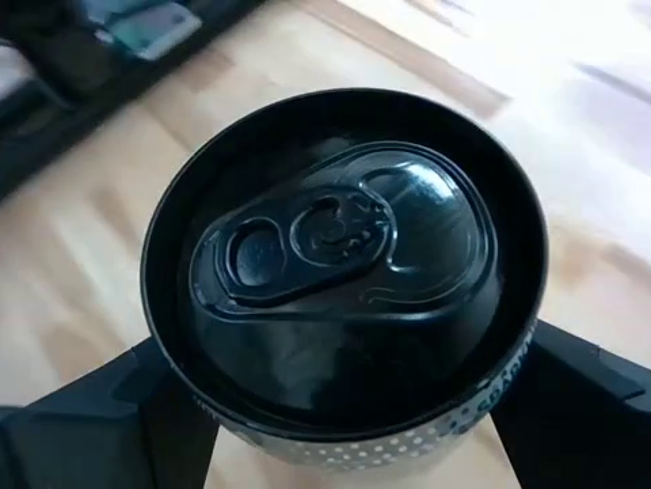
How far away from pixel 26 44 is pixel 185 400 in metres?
0.29

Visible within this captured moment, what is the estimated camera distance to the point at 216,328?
0.08m

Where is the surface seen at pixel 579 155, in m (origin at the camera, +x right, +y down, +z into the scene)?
(0.143, -0.050, 0.247)

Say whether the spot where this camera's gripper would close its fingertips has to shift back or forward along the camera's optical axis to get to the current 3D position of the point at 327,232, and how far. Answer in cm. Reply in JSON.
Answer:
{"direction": "back", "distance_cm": 3.2}

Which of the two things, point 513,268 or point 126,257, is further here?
point 126,257

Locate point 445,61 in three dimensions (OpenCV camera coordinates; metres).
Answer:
(0.080, -0.122, 0.292)

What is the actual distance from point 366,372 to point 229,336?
0.079 ft

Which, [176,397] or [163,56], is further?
[163,56]

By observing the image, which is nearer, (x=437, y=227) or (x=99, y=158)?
(x=437, y=227)

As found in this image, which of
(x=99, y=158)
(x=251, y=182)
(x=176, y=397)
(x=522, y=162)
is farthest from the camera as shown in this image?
(x=99, y=158)

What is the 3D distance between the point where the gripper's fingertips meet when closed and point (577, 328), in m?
0.15

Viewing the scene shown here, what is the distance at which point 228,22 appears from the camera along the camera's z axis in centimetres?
33.2

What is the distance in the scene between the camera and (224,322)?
76mm

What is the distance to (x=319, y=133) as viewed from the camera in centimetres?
9.5

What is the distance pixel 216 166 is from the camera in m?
0.09

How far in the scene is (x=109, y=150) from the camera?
0.999ft

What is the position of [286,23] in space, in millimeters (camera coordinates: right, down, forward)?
(-30, -169, 333)

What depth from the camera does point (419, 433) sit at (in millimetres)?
68

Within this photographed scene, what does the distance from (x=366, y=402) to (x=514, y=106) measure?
9.91 inches

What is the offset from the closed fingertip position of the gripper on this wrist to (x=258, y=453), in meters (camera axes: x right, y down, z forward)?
(-0.040, 0.079, 0.093)

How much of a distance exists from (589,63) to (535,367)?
0.27 meters

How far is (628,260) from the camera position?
21.8 cm

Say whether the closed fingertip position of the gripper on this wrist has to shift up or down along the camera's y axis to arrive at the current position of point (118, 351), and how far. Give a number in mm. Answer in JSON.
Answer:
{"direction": "down", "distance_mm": 40}

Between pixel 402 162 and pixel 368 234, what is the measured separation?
0.02 metres

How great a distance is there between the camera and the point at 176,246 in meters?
0.09

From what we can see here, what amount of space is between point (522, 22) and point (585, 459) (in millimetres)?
309

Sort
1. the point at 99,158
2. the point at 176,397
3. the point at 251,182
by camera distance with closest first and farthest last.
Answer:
the point at 176,397 → the point at 251,182 → the point at 99,158
